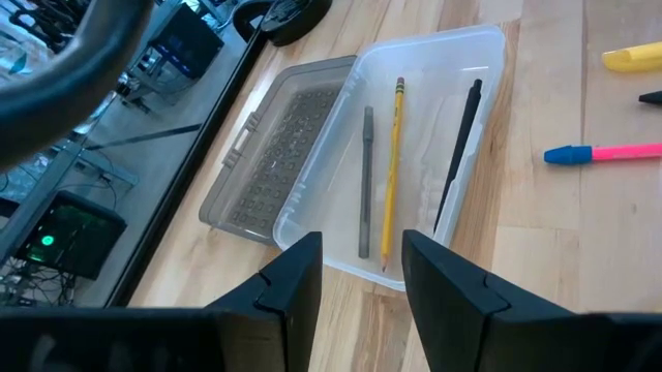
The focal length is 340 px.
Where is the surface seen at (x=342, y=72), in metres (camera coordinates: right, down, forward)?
(0.011, -0.130, 0.373)

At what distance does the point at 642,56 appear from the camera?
0.211 metres

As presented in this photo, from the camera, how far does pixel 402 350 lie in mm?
210

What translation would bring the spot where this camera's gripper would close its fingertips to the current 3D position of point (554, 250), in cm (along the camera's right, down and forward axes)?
(11.8, 1.6, 8.3)

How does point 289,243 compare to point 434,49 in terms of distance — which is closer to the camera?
point 289,243

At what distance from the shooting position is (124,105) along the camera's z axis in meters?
4.052

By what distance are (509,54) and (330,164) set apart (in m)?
0.180

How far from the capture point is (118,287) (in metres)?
0.413

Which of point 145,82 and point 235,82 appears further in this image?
point 145,82

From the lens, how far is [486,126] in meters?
0.258

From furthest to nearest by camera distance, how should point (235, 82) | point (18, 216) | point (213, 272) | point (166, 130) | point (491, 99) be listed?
point (166, 130) > point (18, 216) > point (235, 82) > point (213, 272) > point (491, 99)

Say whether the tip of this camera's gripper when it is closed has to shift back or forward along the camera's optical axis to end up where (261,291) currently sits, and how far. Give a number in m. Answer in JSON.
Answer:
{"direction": "back", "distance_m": 0.044}

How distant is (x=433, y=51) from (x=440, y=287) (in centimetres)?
26.7

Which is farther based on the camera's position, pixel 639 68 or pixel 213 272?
pixel 213 272

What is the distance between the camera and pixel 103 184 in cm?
283.3

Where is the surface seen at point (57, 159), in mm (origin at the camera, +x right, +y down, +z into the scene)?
(-1967, -212, 2363)

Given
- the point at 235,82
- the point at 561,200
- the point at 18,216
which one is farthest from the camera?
the point at 18,216

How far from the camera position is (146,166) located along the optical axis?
9.270 feet

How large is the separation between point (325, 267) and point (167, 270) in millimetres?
233

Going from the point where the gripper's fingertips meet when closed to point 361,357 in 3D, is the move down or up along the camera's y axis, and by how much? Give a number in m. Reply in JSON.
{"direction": "down", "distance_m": 0.093}

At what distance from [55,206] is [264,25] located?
2432 millimetres

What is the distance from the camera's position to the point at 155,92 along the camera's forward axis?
338.3 centimetres

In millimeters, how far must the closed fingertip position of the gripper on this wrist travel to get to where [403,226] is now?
146

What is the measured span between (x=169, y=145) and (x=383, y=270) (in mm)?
2950

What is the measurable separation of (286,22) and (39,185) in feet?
8.589

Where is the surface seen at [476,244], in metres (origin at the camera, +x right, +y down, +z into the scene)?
(0.093, 0.036, 0.218)

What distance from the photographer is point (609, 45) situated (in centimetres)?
23.6
